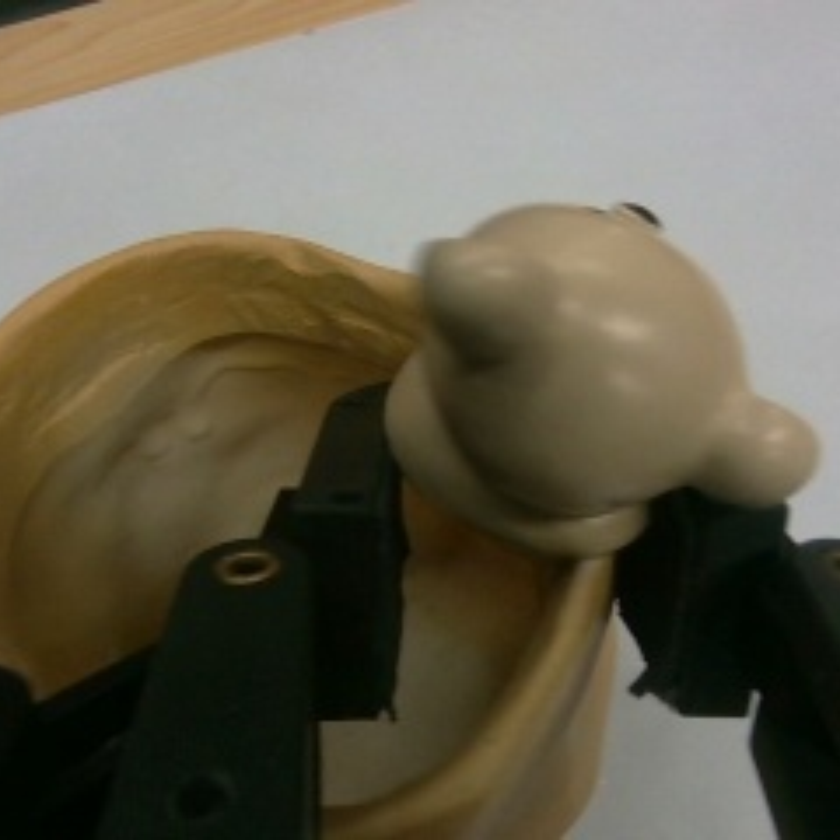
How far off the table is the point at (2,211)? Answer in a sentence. It's 0.0 centimeters up.
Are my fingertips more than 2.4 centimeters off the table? Yes.
